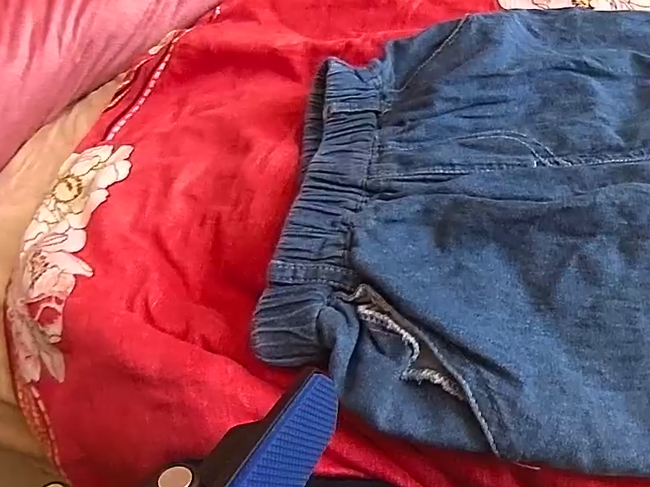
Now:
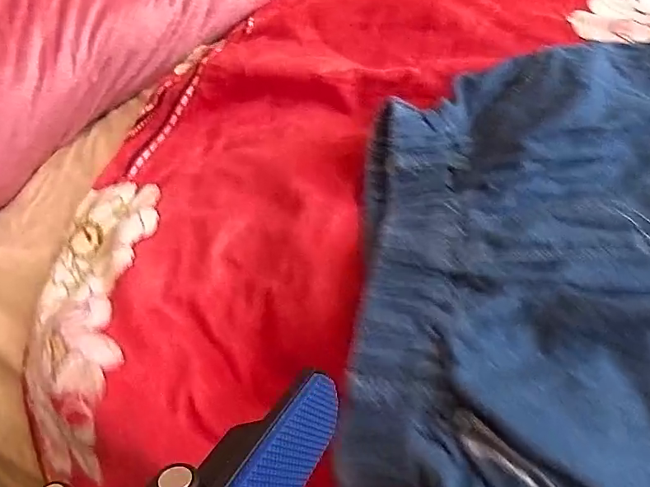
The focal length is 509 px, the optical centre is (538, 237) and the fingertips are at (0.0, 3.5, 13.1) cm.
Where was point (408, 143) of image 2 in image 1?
[341, 93]
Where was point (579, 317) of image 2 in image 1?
[470, 217]
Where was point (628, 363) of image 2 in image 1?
[514, 257]
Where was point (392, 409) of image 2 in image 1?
[303, 285]
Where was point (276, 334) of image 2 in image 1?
[222, 249]
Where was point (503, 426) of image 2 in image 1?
[394, 296]
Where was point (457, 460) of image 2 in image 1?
[350, 321]
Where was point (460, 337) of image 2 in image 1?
[367, 232]
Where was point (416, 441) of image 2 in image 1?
[319, 308]
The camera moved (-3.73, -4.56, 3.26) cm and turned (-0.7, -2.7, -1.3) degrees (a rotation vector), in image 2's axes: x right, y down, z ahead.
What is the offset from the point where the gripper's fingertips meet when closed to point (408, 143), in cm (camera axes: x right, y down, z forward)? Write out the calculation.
Match in image 1: (341, 93)
Lens distortion: too large to triangulate
Depth by eye ≈ 26.4 cm
Right of the camera ≈ -7.0 cm
Down from the camera ≈ -5.0 cm
Offset = (right, down, depth) − fingertips = (-7.0, -5.0, 26.4) − (0.0, 3.5, 13.1) = (-7.0, -8.5, 13.3) cm
If I closed now, would that point be between the fingertips? no
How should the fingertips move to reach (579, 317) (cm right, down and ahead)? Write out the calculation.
Match in image 1: (470, 217)
Lens distortion: small
Corrected for the turn = (470, 217) rotated by (0.7, 2.7, 1.3) degrees = (495, 210)
Parallax in y = 210 − 317 = -107 px
Pixels from centre = 210 − 237 = -27 px
Depth = (focal length × move down − pixels from centre × move ahead) ÷ parallax = (509 × (-4.56) − (-27) × 3.26) ÷ (-107) = (-2321.04 − (-88.02)) ÷ (-107) = -2233.02 ÷ (-107) = 20.9 cm
Right of the camera = (x − centre x) × depth ÷ focal length = (579 − 538) × 20.9 ÷ 509 = 1.7 cm
Down from the camera = (y − centre y) × depth ÷ focal length = (317 − 237) × 20.9 ÷ 509 = 3.3 cm
Offset = (right, down, depth) − fingertips = (1.7, 3.3, 20.9) − (0.0, 3.5, 13.1) = (1.7, -0.2, 7.8) cm
If I closed now, would that point be between the fingertips? no
